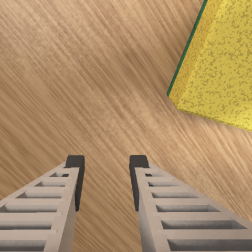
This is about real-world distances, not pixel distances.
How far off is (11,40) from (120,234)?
187 mm

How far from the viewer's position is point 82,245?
247 mm

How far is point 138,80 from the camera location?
0.624ft

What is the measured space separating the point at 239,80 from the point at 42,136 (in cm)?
14.1

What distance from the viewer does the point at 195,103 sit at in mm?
166

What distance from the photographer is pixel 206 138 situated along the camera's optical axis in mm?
213

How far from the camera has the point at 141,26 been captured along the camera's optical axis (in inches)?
6.93

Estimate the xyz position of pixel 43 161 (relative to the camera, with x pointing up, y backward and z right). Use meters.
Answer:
(-0.028, -0.209, -0.066)

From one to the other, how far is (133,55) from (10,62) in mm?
84

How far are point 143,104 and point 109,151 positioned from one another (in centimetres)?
4.6

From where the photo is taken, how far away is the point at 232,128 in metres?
0.21

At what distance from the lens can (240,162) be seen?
22.4 cm

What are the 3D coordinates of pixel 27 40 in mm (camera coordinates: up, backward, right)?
(56, -172, -65)

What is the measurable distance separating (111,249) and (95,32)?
7.67 inches

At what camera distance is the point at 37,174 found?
0.698 ft

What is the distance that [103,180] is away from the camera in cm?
22.0

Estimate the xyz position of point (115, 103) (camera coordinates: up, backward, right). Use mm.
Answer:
(16, -195, -8)
